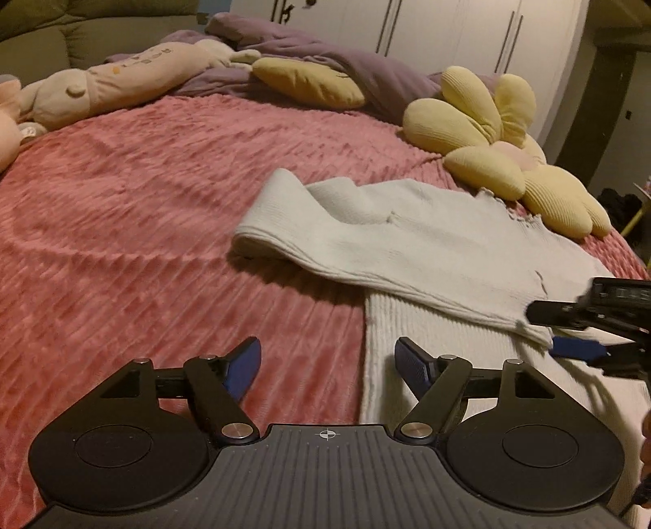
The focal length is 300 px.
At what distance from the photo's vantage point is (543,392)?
6.9 centimetres

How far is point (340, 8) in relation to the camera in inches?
60.02

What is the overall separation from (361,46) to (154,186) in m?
2.045

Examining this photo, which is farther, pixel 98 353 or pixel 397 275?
pixel 397 275

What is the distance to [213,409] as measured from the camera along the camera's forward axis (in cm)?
6.9

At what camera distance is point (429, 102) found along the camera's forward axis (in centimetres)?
56.2

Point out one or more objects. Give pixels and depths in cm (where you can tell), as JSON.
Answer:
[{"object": "yellow flower cushion", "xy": [500, 147]}, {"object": "purple blanket", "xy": [325, 53], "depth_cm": 72.9}, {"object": "pink bed cover", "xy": [162, 195], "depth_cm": 27.1}, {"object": "long pink plush toy", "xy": [101, 85], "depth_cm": 40.0}, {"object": "white ribbed knit sweater", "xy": [423, 240], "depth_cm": 27.0}, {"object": "yellow pillow", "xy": [305, 81], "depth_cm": 60.5}]

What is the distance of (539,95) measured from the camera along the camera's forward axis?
1.468 meters

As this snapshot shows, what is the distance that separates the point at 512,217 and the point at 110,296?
0.485 m

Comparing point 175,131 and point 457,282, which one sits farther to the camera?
point 175,131

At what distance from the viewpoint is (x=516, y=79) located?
1.778ft

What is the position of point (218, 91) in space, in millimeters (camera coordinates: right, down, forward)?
(-268, -441, 630)

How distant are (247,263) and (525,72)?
2282 mm

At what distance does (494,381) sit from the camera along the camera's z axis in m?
0.087

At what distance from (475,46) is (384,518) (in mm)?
2291

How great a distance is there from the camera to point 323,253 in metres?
0.221

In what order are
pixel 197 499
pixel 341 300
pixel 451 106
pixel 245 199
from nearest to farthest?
pixel 197 499 < pixel 341 300 < pixel 245 199 < pixel 451 106

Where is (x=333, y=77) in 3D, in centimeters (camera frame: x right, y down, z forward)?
(1.6, -46.4, 63.3)
